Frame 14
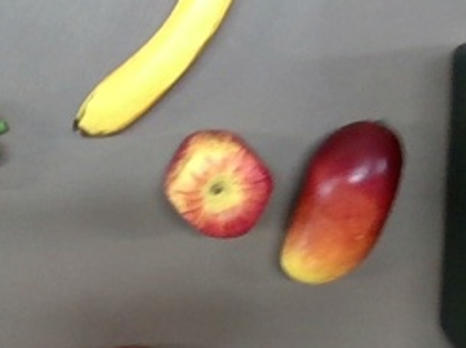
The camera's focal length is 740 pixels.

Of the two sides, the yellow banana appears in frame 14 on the left.
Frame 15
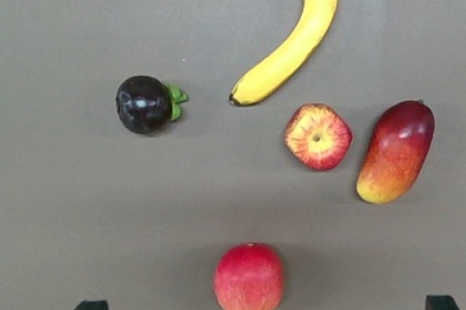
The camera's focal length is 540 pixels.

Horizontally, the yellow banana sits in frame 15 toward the right.
